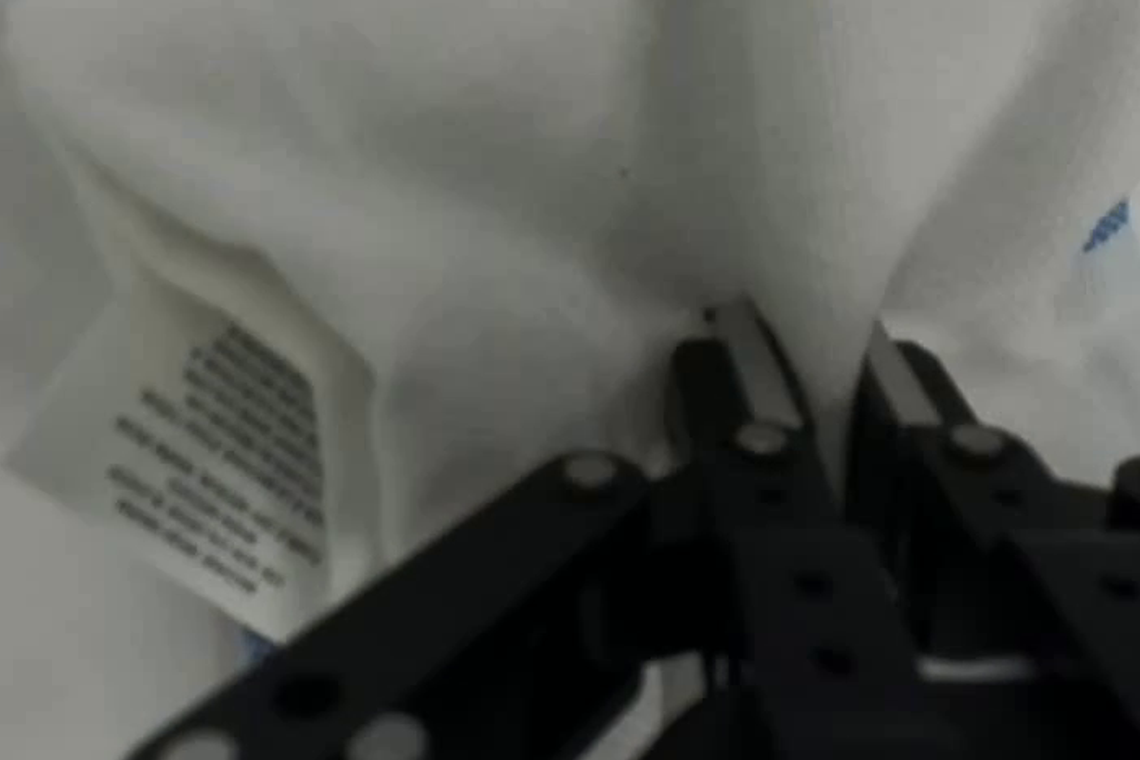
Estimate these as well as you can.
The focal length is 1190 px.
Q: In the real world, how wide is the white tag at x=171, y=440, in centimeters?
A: 4.2
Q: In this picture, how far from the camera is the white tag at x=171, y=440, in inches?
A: 6.3
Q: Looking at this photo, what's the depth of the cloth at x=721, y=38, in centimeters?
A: 15.5
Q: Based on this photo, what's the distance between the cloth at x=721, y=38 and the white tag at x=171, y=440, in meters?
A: 0.091
